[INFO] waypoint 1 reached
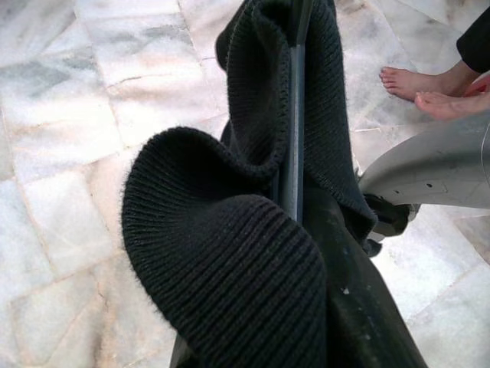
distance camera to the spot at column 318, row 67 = 0.085 meters
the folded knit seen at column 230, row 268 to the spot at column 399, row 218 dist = 0.377 meters
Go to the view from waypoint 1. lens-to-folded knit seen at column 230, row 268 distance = 0.055 meters
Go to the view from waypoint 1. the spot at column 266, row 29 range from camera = 0.084 meters
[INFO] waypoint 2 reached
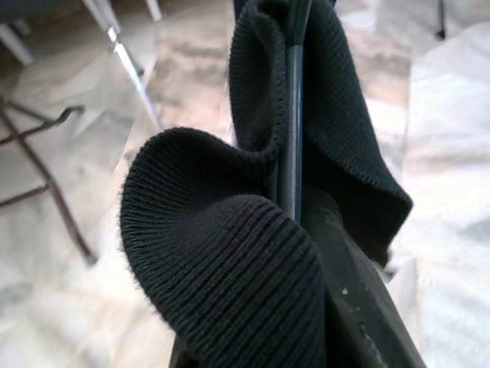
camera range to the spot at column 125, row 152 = 0.989 meters
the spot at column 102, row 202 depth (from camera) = 0.904 meters
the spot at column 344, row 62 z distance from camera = 0.088 meters
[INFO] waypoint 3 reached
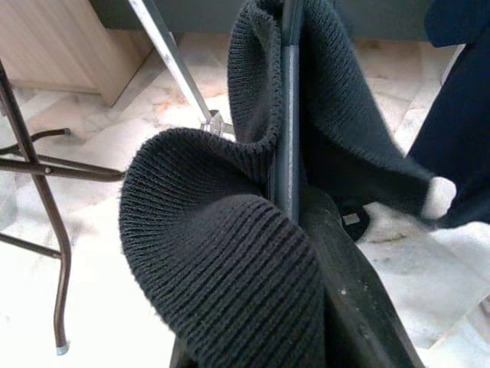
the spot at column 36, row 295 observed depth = 0.797 meters
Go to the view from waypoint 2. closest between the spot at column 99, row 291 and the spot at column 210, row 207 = the spot at column 210, row 207
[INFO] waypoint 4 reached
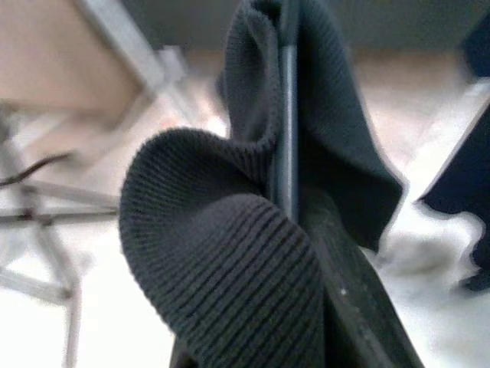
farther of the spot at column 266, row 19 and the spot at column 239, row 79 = the spot at column 239, row 79
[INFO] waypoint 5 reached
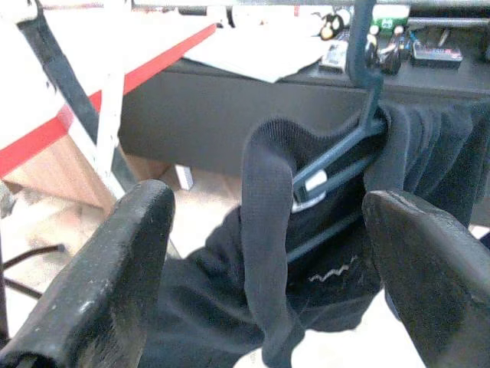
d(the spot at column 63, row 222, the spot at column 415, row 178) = 1.173 meters
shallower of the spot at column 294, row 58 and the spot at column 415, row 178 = the spot at column 415, row 178
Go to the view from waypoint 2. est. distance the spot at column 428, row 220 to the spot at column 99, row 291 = 0.864 meters
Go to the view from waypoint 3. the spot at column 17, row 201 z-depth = 0.972 meters
